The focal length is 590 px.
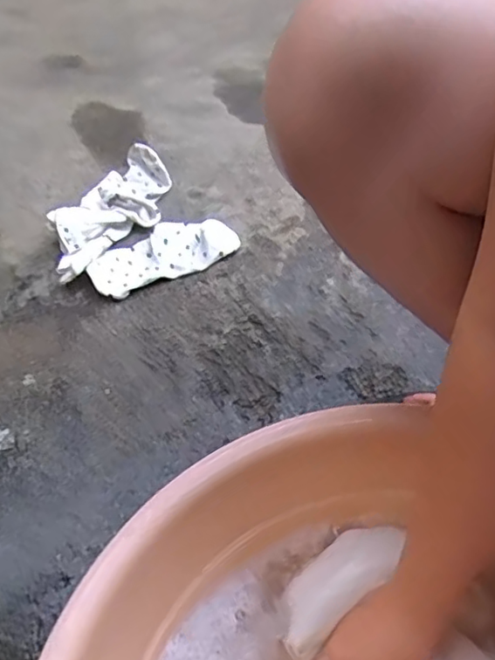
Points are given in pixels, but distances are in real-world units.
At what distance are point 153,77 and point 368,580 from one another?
1.05m

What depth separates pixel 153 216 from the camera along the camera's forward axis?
2.742ft

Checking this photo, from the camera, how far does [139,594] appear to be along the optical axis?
0.41 meters

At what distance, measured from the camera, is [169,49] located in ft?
4.17

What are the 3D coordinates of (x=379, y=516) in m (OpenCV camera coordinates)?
(0.110, 0.156, 0.491)

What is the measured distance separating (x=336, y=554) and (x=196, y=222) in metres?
0.49

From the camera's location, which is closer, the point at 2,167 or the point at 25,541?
the point at 25,541

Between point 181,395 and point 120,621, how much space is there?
0.931 feet

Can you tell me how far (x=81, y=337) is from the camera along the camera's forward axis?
72.0 centimetres

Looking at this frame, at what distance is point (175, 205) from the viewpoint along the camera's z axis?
2.882 feet

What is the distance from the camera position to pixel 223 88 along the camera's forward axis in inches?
45.01

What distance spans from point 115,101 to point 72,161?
0.660ft

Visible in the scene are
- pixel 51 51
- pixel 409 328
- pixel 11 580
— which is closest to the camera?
pixel 11 580

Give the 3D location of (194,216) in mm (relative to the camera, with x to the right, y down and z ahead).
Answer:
(-76, -164, 855)

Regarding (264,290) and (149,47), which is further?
(149,47)

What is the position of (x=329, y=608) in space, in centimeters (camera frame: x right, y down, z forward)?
(6.3, 21.4, 45.4)

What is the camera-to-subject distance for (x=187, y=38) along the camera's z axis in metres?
1.29

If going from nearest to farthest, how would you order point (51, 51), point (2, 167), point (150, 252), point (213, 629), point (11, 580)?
1. point (213, 629)
2. point (11, 580)
3. point (150, 252)
4. point (2, 167)
5. point (51, 51)

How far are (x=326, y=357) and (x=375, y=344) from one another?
0.205 feet

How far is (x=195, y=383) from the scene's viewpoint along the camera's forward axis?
66.5 cm

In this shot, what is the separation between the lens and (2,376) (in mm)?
682

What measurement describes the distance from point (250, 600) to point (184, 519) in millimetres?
93

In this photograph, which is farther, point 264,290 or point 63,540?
point 264,290
